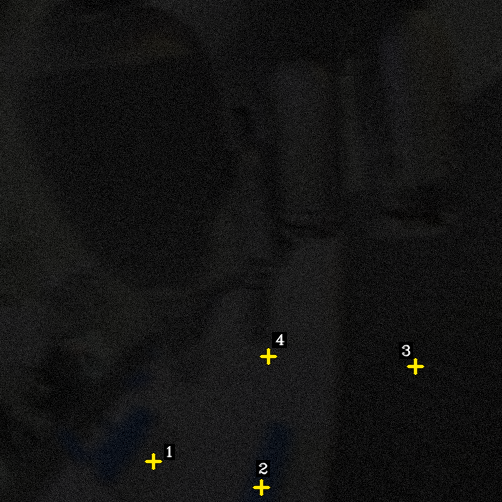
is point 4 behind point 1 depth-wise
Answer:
Yes.
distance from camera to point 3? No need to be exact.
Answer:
The camera is 0.11m from point 3.
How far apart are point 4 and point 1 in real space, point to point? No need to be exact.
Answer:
They're about 0.11m apart.
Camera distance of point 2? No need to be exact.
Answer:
Estimated at 0.09m.
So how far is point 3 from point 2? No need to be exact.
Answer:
Looks like 0.09m.
